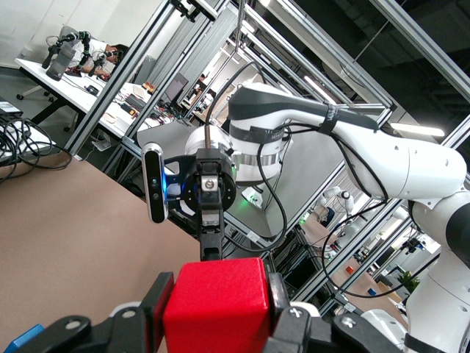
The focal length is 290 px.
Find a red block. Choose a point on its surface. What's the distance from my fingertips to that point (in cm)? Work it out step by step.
Where the fingertips would meet: at (219, 287), depth ≈ 16.4 cm
Red block: at (217, 308), depth ≈ 12.6 cm
Forward = object depth - fingertip depth = 12.6 - 16.4 = -3.8 cm
Right of the fingertips ≈ 0.2 cm
Down from the fingertips ≈ -0.5 cm
Distance = sqrt(forward^2 + right^2 + down^2) = sqrt((-3.8)^2 + 0.2^2 + (-0.5)^2) = 3.8 cm
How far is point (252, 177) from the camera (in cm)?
52.5
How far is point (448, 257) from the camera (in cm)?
52.3
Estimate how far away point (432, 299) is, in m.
0.536
